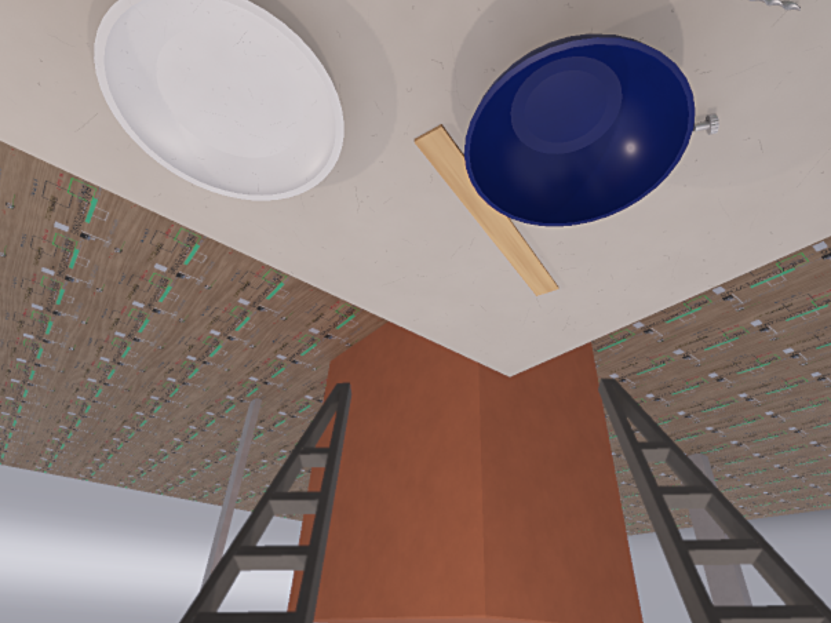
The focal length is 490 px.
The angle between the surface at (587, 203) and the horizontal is 67°.
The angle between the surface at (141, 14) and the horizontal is 34°.
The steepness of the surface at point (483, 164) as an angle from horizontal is 65°.
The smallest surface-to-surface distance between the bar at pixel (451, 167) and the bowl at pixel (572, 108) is 2.5 centimetres.
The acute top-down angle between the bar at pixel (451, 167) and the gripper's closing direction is 58°.
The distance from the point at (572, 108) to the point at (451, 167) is 8.6 centimetres.
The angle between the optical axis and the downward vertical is 56°.
